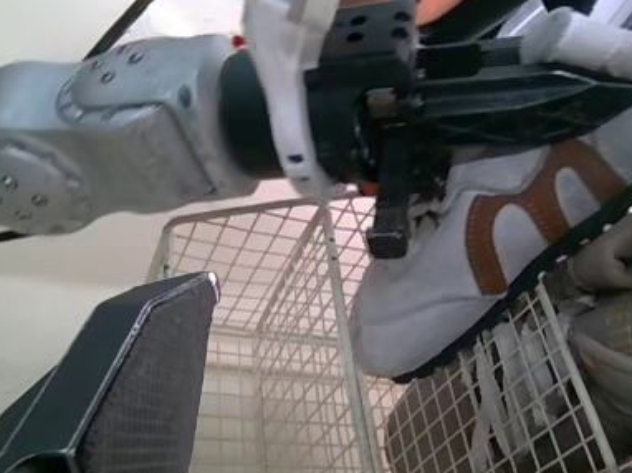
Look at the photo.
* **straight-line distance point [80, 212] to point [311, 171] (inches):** 3.8
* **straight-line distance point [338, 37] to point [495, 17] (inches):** 32.1
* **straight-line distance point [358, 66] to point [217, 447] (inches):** 9.2
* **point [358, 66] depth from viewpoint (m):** 0.195
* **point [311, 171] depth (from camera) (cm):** 21.2
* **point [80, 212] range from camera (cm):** 25.1
